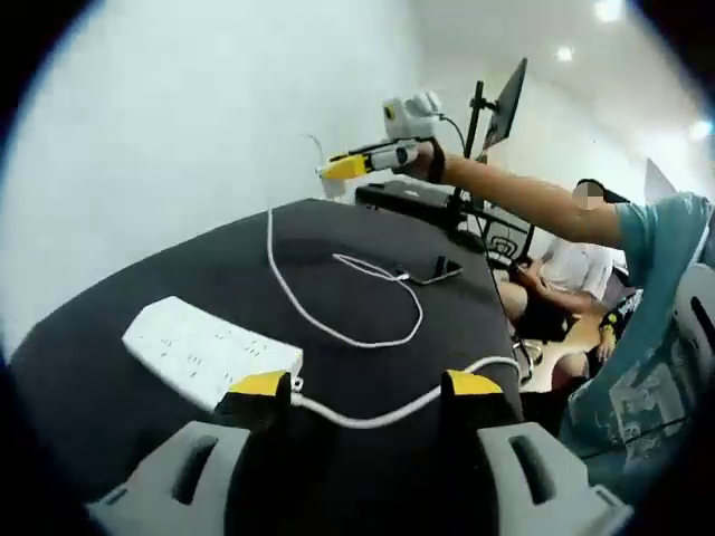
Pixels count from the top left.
direct distance the point at (422, 143)–the point at (377, 128) (inches):
50
the point at (543, 165) depth (inches):
71
the point at (377, 128) observed depth (inches):
53
the point at (541, 367) distance to camera (inches):
47
distance between the point at (306, 308) and the point at (446, 180) (inches):
12
range to the point at (446, 180) (inches):
14
